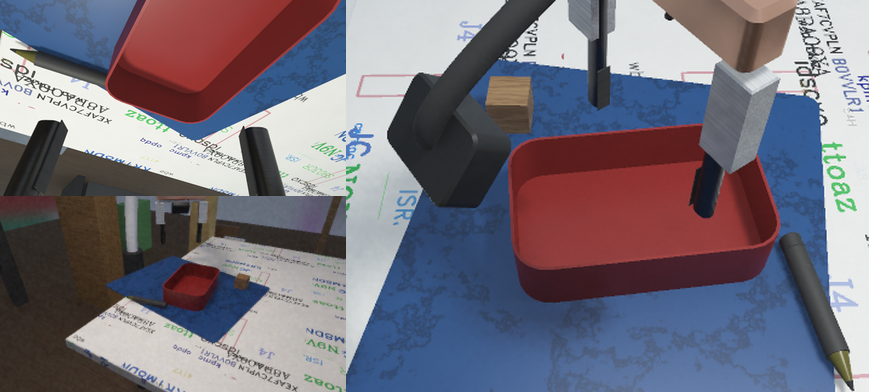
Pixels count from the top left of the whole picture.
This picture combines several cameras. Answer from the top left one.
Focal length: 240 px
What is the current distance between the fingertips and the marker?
About 7.9 in.
